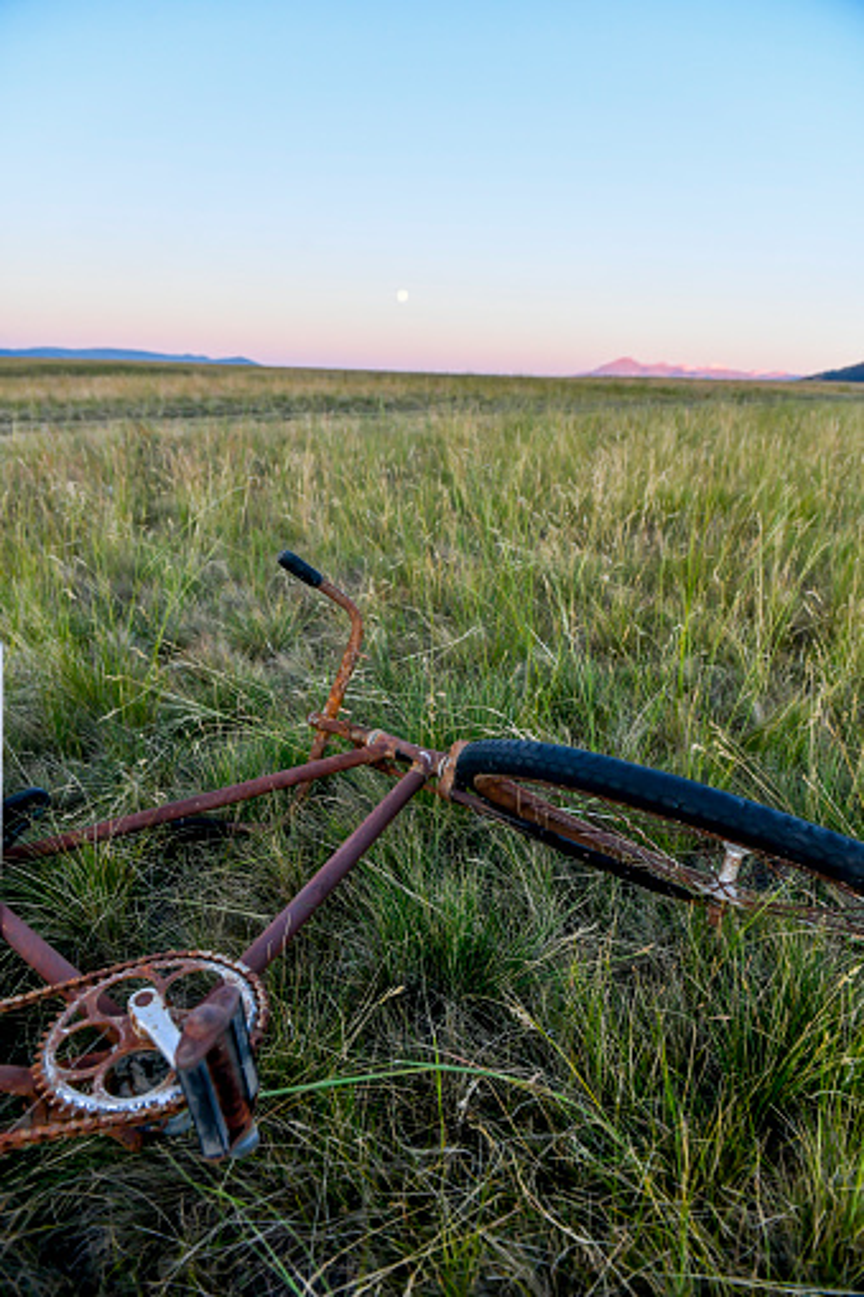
To pick up the rusted metal tube near x=332, y=872, how wide is it across?
3.0 cm
